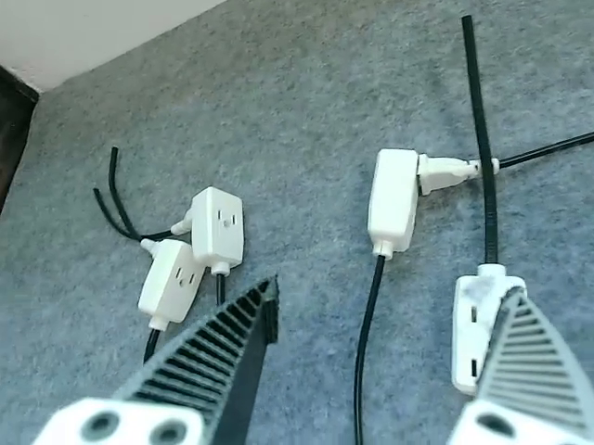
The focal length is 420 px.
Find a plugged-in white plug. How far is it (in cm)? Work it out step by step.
Pixel: (176, 291)
Edges: (170, 320), (173, 240)
Size in the image = √((173 - 170)² + (320 - 240)²) = 80 px
Actual size ≈ 5.7 cm
Distance from the camera = focal length × actual size / size in the image = 420 × 5.7 / 80 = 29.9 cm
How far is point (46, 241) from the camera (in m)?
0.471
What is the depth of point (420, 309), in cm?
22.8
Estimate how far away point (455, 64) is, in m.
0.304
